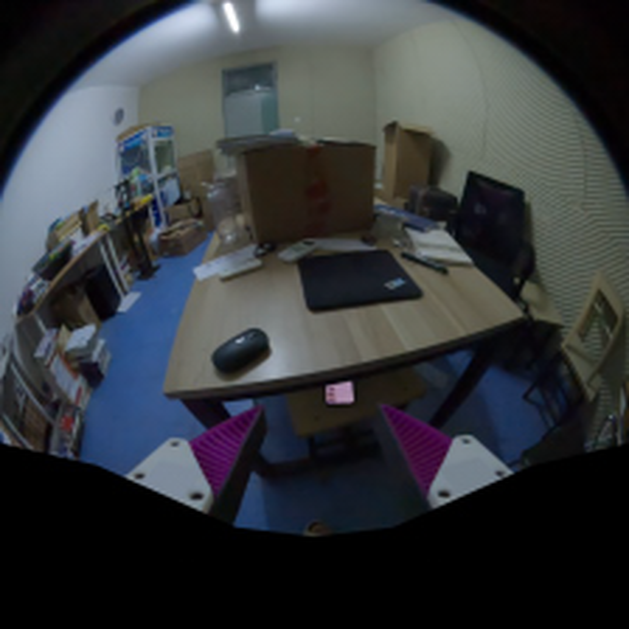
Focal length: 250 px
- Point (x=411, y=467) or the dark mouse @ (x=242, y=349), which one's closer? Answer in a sentence.
- Of the dark mouse @ (x=242, y=349) and point (x=411, y=467), the one in front from the camera's view is point (x=411, y=467).
- Estimate how far from the lens the monitor @ (x=495, y=226) is. Answer in a sentence.
- The distance between the lens and the monitor @ (x=495, y=226) is 1175 millimetres.
- Could you tell me how far apart the large cardboard box @ (x=304, y=189) and the dark mouse @ (x=242, y=349) really are? Answer in a sentence.
- The real-world distance between the large cardboard box @ (x=304, y=189) and the dark mouse @ (x=242, y=349) is approximately 512 millimetres.
- Point (x=506, y=358) closer than the small pink label @ (x=341, y=394)?
- No.
- Give me the range from the camera to the large cardboard box @ (x=304, y=189). Answer in a sentence.
- Looking through the camera, the large cardboard box @ (x=304, y=189) is about 655 millimetres away.
- Estimate the distance from the camera to the wooden desk @ (x=352, y=332). Tell me briefly.
- The wooden desk @ (x=352, y=332) sits 429 millimetres from the camera.
